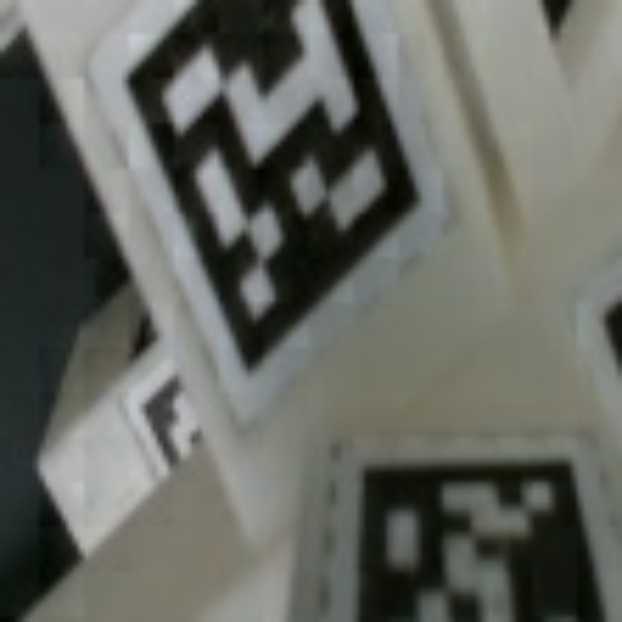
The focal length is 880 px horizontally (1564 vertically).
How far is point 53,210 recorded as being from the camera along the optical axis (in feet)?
0.65

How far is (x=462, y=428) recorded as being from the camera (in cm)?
9.0

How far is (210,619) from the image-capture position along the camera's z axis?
9.5 cm

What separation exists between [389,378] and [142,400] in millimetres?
92

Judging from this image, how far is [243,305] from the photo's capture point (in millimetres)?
89

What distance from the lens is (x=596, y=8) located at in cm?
9.1

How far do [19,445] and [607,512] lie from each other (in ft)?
0.54

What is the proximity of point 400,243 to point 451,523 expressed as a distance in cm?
1.9

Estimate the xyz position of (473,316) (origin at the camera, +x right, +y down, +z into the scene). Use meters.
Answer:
(0.016, 0.000, 0.087)

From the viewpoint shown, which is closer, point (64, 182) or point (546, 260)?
point (546, 260)

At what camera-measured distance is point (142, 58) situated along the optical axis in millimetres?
84

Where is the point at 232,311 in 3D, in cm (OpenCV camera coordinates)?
(-0.8, 0.0, 8.9)

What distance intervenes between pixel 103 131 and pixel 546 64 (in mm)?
44

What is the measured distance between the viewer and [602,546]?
7.0cm

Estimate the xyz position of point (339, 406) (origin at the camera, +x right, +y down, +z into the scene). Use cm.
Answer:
(0.3, 0.5, 9.0)

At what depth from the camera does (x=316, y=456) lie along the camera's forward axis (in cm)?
8.5

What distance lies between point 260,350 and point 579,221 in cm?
3.3

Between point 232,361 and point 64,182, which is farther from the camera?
point 64,182

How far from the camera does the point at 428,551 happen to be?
0.07 m

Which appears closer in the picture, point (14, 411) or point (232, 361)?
point (232, 361)
